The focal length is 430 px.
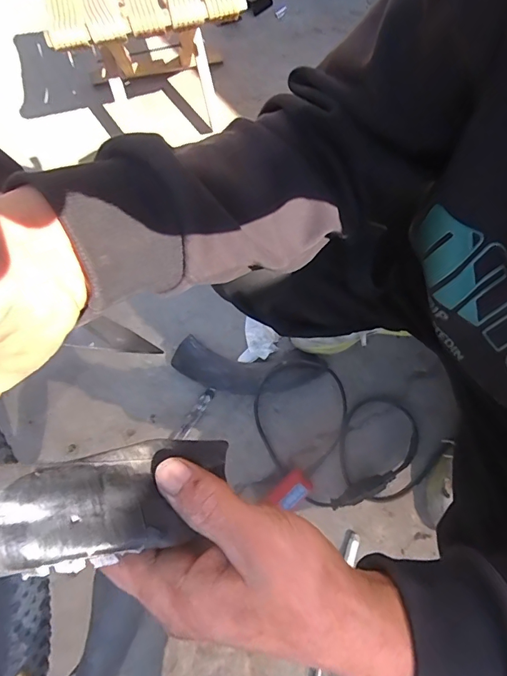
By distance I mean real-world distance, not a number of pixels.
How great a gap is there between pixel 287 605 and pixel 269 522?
3.3 centimetres

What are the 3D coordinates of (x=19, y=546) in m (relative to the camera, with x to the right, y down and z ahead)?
(-0.091, 0.081, 0.179)

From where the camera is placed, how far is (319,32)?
105.1 cm

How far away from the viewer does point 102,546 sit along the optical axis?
19.0 centimetres

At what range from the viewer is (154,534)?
20.0cm

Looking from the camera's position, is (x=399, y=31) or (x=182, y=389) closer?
(x=399, y=31)

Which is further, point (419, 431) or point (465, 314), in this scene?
point (419, 431)

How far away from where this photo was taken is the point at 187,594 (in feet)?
0.624

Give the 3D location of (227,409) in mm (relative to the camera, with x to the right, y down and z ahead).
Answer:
(-41, 116, 711)

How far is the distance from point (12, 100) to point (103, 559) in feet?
5.476

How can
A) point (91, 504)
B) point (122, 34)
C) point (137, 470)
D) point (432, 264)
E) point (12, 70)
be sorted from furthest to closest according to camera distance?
point (12, 70)
point (122, 34)
point (432, 264)
point (137, 470)
point (91, 504)

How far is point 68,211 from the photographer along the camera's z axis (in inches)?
7.16

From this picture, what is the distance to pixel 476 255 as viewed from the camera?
0.281m

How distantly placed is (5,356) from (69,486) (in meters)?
0.062

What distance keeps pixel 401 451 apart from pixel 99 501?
0.587 meters

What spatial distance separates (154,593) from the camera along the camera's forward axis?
194mm

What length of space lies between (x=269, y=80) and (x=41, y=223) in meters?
1.007

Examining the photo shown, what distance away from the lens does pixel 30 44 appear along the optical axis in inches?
37.97

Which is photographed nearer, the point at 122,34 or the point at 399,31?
the point at 399,31

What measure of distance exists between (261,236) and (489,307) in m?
0.180

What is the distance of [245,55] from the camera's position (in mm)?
990

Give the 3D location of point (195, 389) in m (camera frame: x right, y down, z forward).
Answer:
(-0.095, 0.085, 0.728)

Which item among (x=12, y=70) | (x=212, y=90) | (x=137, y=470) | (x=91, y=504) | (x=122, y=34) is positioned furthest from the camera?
(x=12, y=70)
